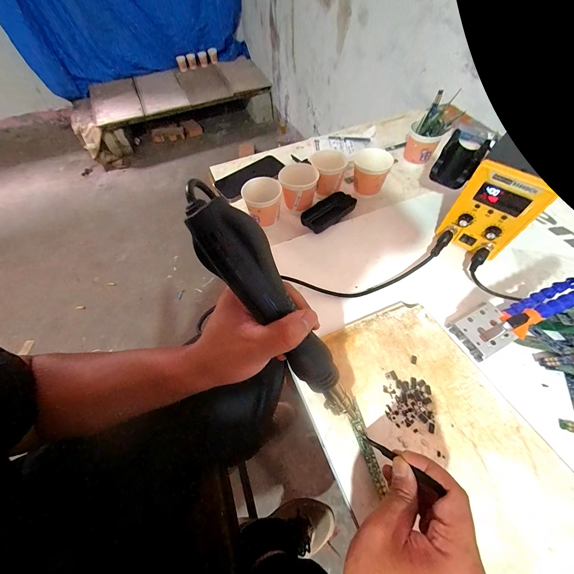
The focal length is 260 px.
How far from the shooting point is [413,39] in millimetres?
778

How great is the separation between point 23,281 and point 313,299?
1.565 meters

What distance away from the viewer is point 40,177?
1.699 m

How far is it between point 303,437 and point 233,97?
211.0 centimetres

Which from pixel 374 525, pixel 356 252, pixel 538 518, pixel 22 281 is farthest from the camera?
pixel 22 281

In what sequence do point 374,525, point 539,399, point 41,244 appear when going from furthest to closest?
point 41,244
point 539,399
point 374,525

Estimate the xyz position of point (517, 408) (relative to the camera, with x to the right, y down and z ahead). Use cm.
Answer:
(26.8, 14.1, 29.7)

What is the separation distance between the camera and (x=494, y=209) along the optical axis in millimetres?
361

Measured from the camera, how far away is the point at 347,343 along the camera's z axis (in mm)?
342

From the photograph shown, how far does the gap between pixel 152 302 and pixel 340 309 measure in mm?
1050

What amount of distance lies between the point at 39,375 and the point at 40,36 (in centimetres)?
200.6

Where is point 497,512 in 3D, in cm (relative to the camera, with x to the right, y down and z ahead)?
(20.4, 21.9, 24.9)

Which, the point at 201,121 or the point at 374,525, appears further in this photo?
the point at 201,121

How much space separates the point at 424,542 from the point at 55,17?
2018 mm

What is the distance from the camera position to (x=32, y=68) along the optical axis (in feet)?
5.339

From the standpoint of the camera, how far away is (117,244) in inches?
54.31

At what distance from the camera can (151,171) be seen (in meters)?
1.610

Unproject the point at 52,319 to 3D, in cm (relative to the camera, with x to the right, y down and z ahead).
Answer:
(-105.0, 14.6, 114.4)

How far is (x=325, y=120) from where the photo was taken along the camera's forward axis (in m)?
1.330

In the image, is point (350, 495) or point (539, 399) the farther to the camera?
point (539, 399)

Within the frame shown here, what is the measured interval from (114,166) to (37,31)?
66.0 centimetres

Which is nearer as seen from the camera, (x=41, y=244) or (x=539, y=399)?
(x=539, y=399)

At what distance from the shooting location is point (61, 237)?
1.418 m
